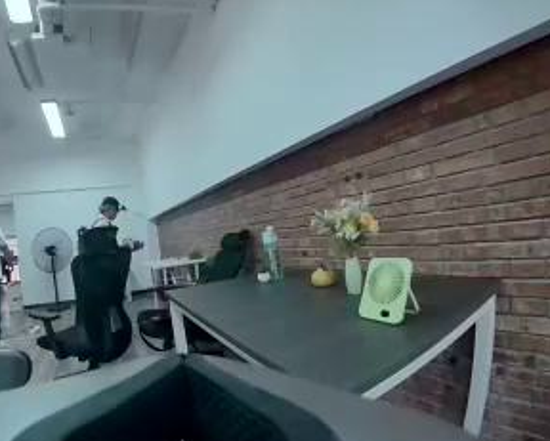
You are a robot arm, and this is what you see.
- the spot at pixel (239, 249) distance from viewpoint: 2.08 meters
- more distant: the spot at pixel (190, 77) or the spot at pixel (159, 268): the spot at pixel (159, 268)
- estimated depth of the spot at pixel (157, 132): 3.76 meters
